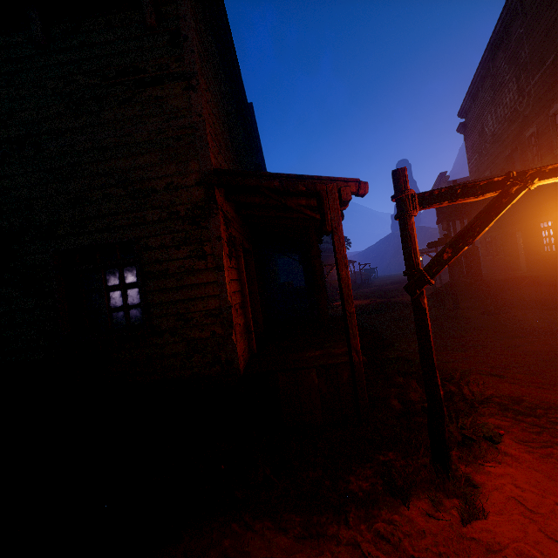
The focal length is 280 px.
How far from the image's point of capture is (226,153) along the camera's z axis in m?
6.07

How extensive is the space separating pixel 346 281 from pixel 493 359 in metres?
4.54

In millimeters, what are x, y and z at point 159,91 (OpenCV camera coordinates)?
(-1885, -2954, 4387)

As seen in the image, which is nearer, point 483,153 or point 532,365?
point 532,365

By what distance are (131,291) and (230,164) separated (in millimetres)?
3702

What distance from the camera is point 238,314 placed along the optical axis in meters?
4.85

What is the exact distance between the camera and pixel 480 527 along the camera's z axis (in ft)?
7.95

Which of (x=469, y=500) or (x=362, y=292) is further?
(x=362, y=292)

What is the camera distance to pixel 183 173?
4.36 metres

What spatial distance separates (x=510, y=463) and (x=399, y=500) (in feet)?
4.59

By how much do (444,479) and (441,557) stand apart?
0.80 meters

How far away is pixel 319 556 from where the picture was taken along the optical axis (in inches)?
92.6

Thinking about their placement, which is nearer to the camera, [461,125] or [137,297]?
[137,297]

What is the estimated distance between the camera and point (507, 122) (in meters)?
14.2

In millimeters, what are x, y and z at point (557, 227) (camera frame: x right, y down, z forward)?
(11373, -2082, 11391)

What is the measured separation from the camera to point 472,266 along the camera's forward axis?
13.6m

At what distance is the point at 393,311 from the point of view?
14.1 meters

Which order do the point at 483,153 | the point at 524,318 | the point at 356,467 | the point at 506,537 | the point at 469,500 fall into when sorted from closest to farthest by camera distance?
the point at 506,537
the point at 469,500
the point at 356,467
the point at 524,318
the point at 483,153

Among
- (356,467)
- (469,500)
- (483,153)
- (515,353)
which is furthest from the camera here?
(483,153)

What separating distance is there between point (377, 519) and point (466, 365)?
455 cm

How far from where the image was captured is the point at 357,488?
3.05 meters

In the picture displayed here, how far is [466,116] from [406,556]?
1021 inches

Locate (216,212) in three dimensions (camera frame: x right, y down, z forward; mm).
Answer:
(-969, -1037, 4336)
